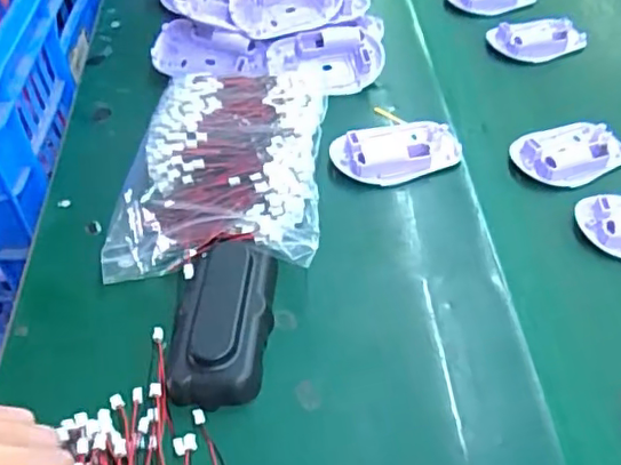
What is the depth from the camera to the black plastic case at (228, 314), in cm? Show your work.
Opposite edges: (239, 239), (205, 411)
Physical size parallel to the image plane ≈ 10.1 cm
Size in pixels = √((239 − 205)² + (411 − 239)²) = 175 px
Focal length ≈ 660 px
Depth = focal length × physical size / size in pixels = 660 × 10.1 / 175 = 38.1 cm
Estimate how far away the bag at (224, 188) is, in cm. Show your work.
Opposite edges: (102, 245), (319, 245)
Physical size parallel to the image plane ≈ 15.3 cm
Size in pixels = 319 − 102 = 217 px
Depth = focal length × physical size / size in pixels = 660 × 15.3 / 217 = 46.5 cm
